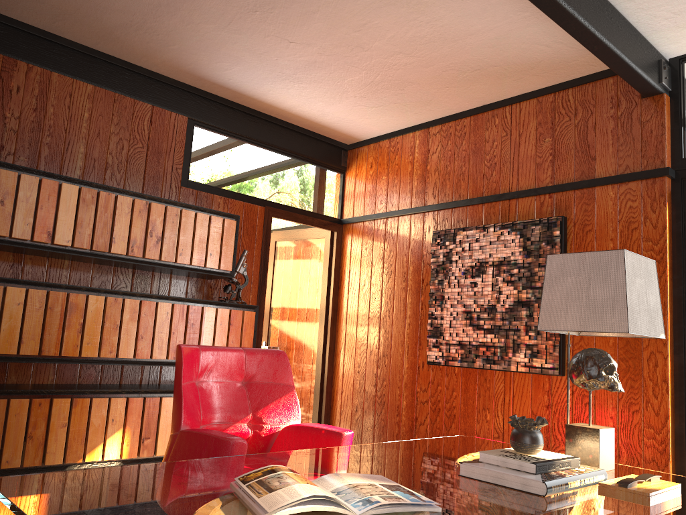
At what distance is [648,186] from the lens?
9.89ft

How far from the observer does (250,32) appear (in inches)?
122

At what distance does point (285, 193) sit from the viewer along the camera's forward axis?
4.35 m

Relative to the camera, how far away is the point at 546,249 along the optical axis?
3.32 metres

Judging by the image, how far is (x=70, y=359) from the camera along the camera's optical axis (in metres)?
2.96

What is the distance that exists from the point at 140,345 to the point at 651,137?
2.88 meters

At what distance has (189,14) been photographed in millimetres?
2972

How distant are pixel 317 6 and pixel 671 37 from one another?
1726mm

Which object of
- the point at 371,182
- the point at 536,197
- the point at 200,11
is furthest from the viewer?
the point at 371,182

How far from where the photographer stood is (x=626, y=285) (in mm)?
1916

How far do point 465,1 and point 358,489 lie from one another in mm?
2213

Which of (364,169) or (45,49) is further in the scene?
(364,169)

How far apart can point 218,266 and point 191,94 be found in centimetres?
116

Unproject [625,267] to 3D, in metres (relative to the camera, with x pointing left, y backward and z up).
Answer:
(-0.92, -1.93, -0.03)

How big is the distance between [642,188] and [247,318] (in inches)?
91.4

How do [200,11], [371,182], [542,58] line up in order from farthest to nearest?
[371,182] → [542,58] → [200,11]

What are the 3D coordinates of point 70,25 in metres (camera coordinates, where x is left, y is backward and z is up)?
(1.45, -3.16, 1.23)

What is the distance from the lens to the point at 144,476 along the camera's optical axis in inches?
59.4

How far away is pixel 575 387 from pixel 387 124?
7.18ft

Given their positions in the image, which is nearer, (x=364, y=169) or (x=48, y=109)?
(x=48, y=109)

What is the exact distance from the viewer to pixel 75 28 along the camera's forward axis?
3189 millimetres

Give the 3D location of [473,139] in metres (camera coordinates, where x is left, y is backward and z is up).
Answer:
(-0.85, -3.87, 0.77)

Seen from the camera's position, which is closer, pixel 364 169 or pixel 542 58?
pixel 542 58
